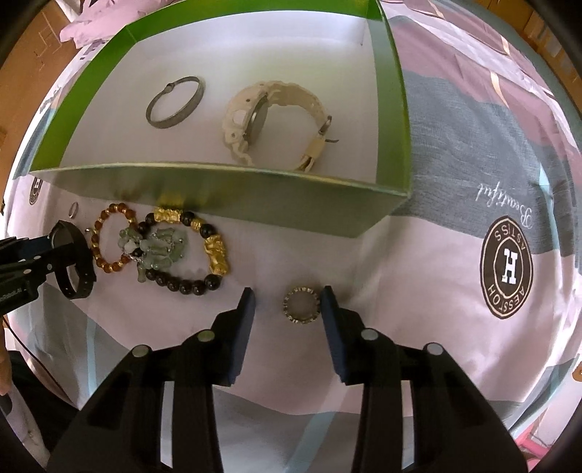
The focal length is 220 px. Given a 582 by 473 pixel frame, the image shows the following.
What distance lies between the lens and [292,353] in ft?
0.387

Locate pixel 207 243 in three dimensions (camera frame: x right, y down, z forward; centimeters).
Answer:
(-4.8, 0.4, 12.7)

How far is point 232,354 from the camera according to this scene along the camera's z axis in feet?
0.239

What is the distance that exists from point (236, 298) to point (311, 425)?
0.326 feet

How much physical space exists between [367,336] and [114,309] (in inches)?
6.99

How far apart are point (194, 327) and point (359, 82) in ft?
0.720

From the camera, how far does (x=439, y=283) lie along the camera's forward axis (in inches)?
4.61

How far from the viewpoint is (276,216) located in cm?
10.9

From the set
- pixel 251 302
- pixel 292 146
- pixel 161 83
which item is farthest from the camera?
pixel 161 83

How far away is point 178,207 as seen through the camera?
0.433ft

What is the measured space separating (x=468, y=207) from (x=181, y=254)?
202mm

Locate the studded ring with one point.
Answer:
[301,305]

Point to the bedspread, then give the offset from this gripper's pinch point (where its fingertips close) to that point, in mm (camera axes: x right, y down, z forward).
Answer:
(455, 153), offset (129, -102, 0)

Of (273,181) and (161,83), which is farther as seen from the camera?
(161,83)

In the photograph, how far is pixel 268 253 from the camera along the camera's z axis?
129mm

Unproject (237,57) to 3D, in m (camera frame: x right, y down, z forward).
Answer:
(-0.049, -0.174, 0.162)

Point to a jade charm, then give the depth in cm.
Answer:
[156, 251], 12.8 cm

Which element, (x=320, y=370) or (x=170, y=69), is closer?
(x=320, y=370)

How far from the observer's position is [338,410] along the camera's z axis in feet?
0.355

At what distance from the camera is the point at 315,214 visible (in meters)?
0.092
